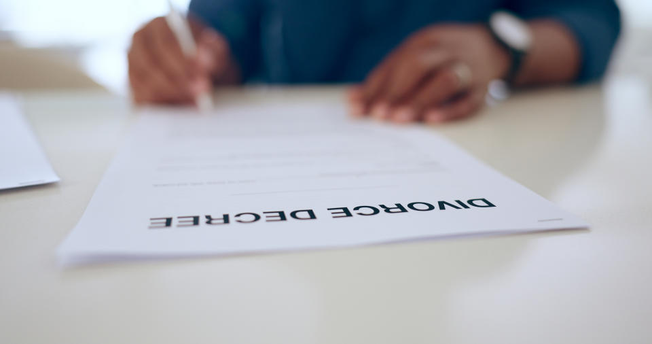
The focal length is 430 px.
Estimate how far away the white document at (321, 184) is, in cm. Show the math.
Endpoints: (59, 257), (584, 223)
Real span ~ 34.8 cm
Span in pixels = sqrt((584 - 59)**2 + (257 - 223)**2) = 526 px
Distance from the camera = focal length * real span / span in pixels = 430 * 34.8 / 526 = 28.4 cm
